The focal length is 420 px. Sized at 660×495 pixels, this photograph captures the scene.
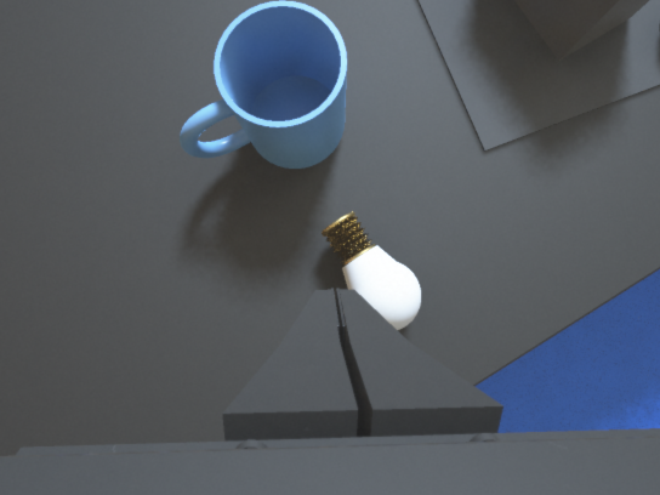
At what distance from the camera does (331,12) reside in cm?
29.9

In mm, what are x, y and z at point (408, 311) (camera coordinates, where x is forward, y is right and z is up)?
(242, 45, -36)

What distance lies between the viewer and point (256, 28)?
229mm

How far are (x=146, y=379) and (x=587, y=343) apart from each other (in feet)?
3.01

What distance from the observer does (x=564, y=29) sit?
269 millimetres

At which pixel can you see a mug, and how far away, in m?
(277, 84), 0.291 m

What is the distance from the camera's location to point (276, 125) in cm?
21.1

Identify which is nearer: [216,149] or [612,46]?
[216,149]

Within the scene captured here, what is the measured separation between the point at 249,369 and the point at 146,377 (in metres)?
0.07

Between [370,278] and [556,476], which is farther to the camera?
[370,278]

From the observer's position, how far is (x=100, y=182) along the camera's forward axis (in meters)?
0.29

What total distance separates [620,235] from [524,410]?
0.73 meters

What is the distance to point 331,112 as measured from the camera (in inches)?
8.80

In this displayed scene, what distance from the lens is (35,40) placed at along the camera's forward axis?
0.30 metres

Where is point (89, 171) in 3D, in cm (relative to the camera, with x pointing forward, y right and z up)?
(29.3, -17.2, 5.4)

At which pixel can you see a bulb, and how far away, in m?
(374, 272), 0.245 m

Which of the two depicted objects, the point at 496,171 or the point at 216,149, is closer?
the point at 216,149

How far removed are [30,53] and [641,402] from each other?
1.14m

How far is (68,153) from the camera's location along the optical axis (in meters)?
0.29
